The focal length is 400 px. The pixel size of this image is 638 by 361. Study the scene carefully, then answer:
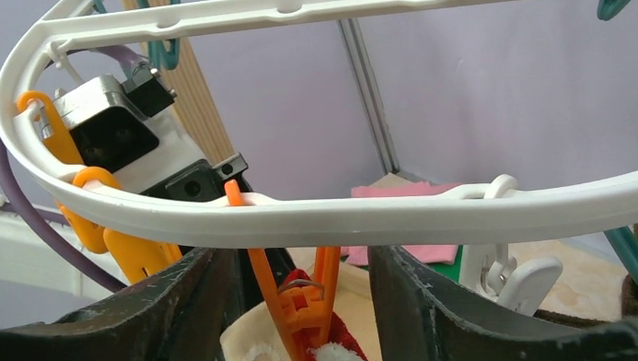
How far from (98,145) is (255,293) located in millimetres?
106

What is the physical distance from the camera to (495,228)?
0.348 ft

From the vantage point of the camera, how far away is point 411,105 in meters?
0.798

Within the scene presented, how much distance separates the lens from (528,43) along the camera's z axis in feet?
1.733

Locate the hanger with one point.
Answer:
(435, 211)

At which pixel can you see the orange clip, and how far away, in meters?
[298, 308], 0.150 meters

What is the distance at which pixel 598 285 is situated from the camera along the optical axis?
1.666 ft

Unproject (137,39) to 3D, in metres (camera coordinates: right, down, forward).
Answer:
(-0.090, -0.070, 0.195)

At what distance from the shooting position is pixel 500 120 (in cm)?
62.5

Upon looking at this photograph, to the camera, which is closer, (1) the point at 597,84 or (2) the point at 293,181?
(1) the point at 597,84

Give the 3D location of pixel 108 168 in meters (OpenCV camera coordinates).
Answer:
(-0.109, -0.006, 0.203)

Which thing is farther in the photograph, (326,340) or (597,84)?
(597,84)

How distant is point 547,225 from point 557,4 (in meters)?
0.486

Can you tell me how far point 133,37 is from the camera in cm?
19.4

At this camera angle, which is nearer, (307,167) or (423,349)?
(423,349)

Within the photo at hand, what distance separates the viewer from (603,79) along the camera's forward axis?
18.53 inches

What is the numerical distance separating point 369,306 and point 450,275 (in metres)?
0.126

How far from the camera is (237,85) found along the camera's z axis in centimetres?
74.4

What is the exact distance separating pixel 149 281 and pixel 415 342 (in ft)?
0.207
